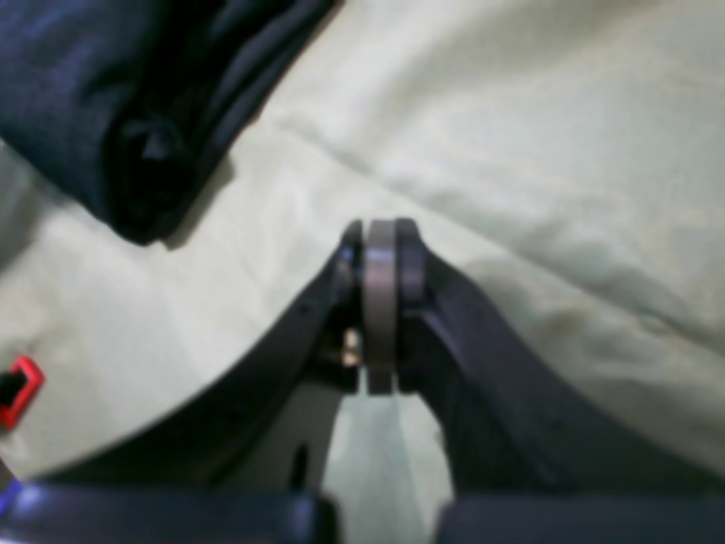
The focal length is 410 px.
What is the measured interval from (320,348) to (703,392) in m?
0.108

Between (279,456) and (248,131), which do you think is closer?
(279,456)

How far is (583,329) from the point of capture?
12.1 centimetres

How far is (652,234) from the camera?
11.5 cm

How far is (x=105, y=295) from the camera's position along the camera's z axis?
0.199 metres

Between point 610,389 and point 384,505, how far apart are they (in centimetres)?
8.3

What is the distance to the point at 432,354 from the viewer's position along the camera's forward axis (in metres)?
0.080

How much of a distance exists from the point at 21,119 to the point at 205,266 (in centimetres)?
9.8

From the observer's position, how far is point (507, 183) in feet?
0.439

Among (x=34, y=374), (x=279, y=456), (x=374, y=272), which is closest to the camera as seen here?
(x=279, y=456)

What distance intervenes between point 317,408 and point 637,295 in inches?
3.88

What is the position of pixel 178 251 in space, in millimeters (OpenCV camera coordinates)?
(-80, -9, 186)

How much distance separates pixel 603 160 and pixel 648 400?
72mm

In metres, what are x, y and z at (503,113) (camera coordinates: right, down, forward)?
(0.048, -0.054, 0.137)

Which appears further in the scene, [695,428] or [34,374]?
[34,374]

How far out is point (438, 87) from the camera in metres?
0.147

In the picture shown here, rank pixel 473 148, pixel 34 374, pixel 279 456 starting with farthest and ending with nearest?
pixel 34 374
pixel 473 148
pixel 279 456

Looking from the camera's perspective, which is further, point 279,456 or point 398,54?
point 398,54

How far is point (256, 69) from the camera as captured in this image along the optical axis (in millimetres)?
178

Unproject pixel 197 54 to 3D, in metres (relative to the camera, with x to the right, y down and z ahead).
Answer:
(-0.072, -0.095, 0.186)

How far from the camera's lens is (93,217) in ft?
0.682

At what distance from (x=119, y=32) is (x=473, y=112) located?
14.6 cm

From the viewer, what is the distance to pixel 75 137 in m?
0.173
